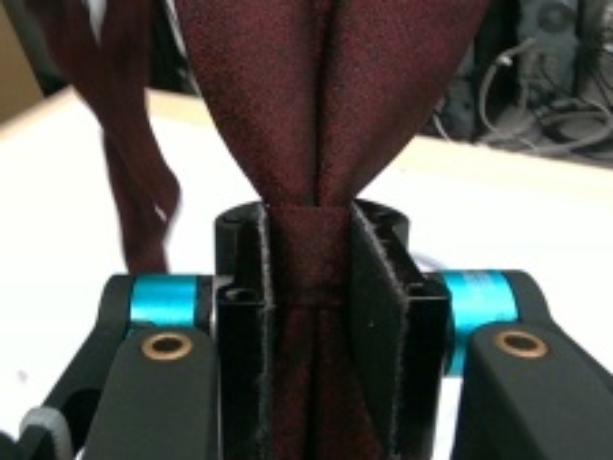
Give an estimate of the distance between the point at <366, 183> and the point at <431, 63>. I need it in cm.
=> It's about 2.4 cm.
Give an estimate of the distance between the point at <412, 382> and the point at <295, 243>. I need it in cm.
=> It's about 3.5 cm.
Give an estimate of the distance between the point at <559, 39> and the point at <401, 246>. I need it in cm.
=> It's about 178.4 cm.
What's the camera depth reading for the point at <366, 183> (cm)?
=> 11.4 cm, roughly.
I need to know which is nearer the camera, the point at <412, 382> or the point at <167, 420>.
=> The point at <167, 420>.
camera to the point at <559, 39> distance pls
I need it in cm.
=> About 166.6 cm.
Report the depth value at the point at <295, 243>. I need it in cm.
=> I'd say 10.6 cm.
5 cm: is the point at <431, 63> farther than that from the camera? True or false?
=> True
